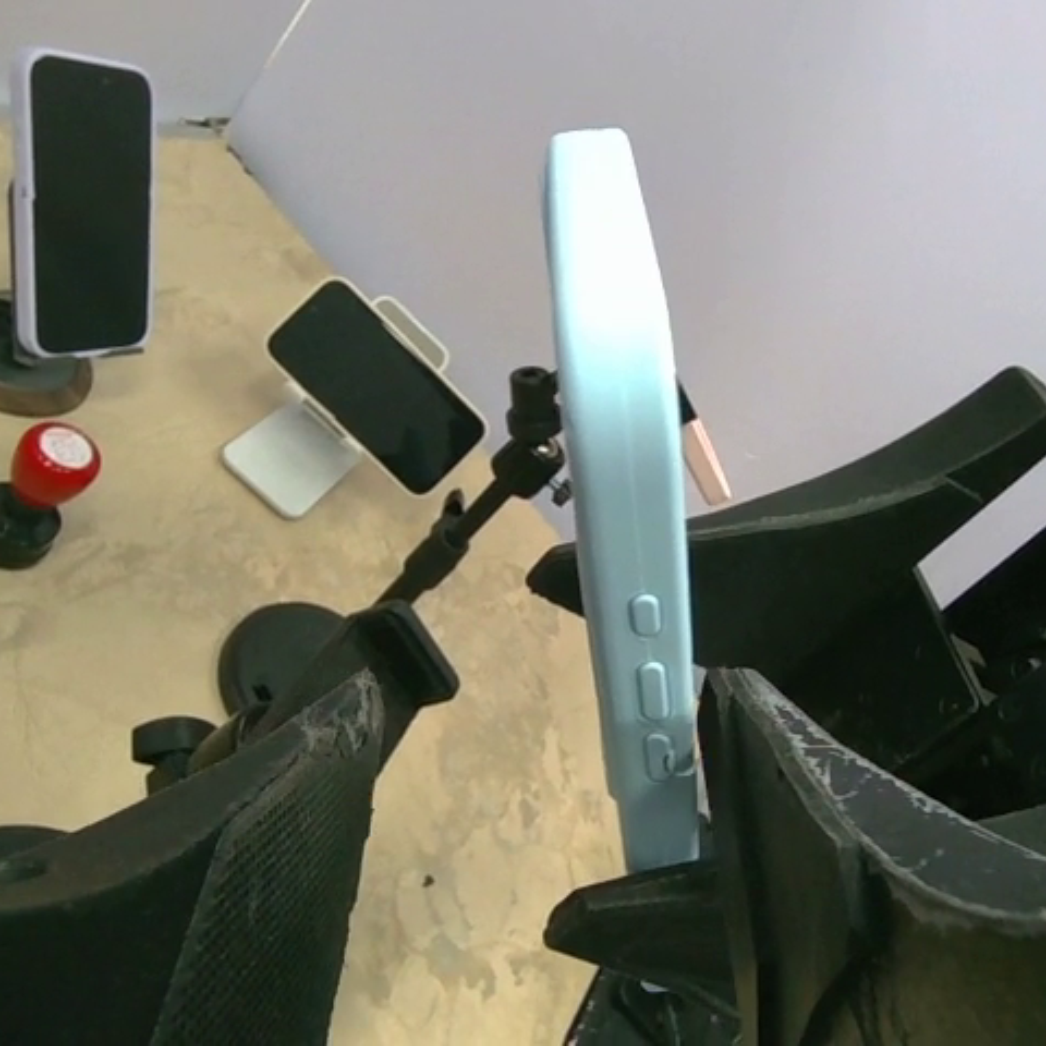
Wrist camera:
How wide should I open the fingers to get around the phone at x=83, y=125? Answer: About 7.2cm, judging by the image.
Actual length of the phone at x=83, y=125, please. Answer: Looks like 14.9cm.
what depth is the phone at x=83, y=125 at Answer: 46.2cm from the camera.
